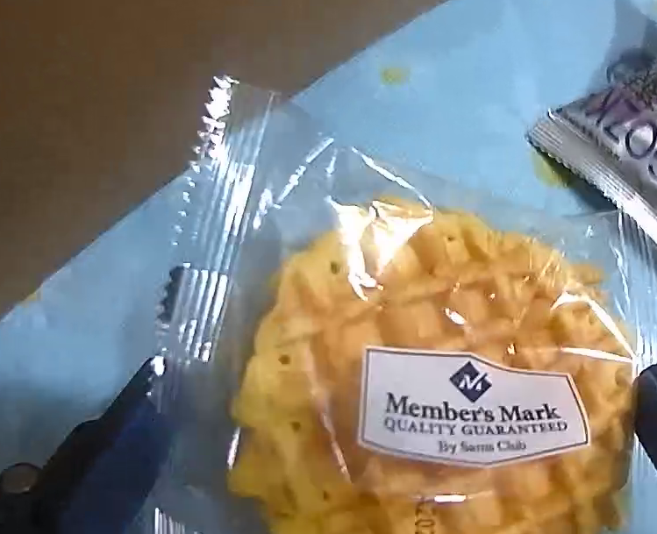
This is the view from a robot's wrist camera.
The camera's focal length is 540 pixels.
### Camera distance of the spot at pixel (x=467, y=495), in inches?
The depth is 3.1in.

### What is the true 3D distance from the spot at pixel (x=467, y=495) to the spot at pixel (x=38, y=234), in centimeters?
About 10.2cm, straight-line.

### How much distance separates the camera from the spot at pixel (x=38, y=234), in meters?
About 0.110m from the camera.

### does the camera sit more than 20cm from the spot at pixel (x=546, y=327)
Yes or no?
No

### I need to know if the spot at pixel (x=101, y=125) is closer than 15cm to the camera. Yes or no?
Yes

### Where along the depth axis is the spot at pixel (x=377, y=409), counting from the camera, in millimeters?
82mm or so.

